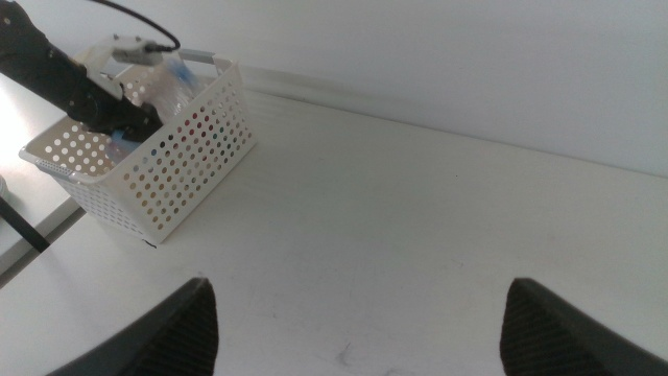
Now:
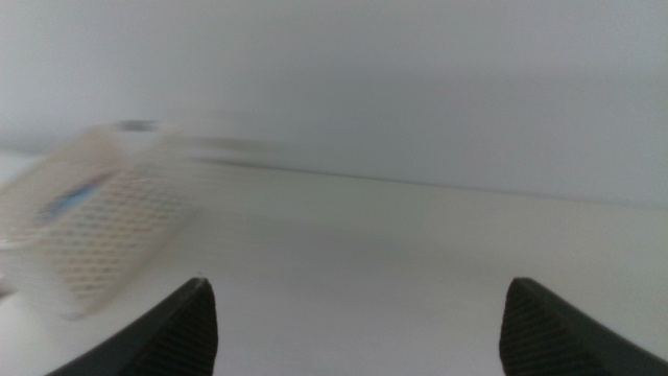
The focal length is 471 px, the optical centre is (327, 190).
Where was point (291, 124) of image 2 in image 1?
[356, 65]
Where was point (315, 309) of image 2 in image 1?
[374, 261]
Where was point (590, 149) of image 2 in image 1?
out of view
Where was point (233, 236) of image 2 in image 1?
[292, 177]
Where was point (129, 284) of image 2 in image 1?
[194, 217]
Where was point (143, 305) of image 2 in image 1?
[209, 239]
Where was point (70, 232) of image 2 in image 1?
[142, 168]
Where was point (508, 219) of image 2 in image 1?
[578, 185]
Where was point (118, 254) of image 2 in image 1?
[184, 188]
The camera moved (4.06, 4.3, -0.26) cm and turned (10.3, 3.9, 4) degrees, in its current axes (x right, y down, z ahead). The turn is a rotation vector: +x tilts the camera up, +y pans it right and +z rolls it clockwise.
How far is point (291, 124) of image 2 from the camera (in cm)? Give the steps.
Match in image 1: (356, 65)
Lens distortion: small
With the camera's turn undone = (356, 65) rotated by (-10.3, -3.9, -4) degrees = (318, 152)
Parallax in y = 152 - 124 = 28 px
Pixels from centre = 152 - 190 = -38 px
Depth = (focal length * move down - pixels from centre * move ahead) / parallax = (471 * 4.3 - (-38) * (-0.26)) / 28 = (2025.3 - 9.88) / 28 = 2015.42 / 28 = 72.0 cm
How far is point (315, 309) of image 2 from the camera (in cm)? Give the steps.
Match in image 1: (374, 261)
Lens distortion: small
With the camera's turn undone = (374, 261) rotated by (-10.3, -3.9, -4) degrees = (351, 348)
Parallax in y = 348 - 309 = 39 px
Pixels from centre = 348 - 190 = 158 px
Depth = (focal length * move down - pixels from centre * move ahead) / parallax = (471 * 4.3 - 158 * (-0.26)) / 39 = (2025.3 - (-41.08)) / 39 = 2066.38 / 39 = 53.0 cm
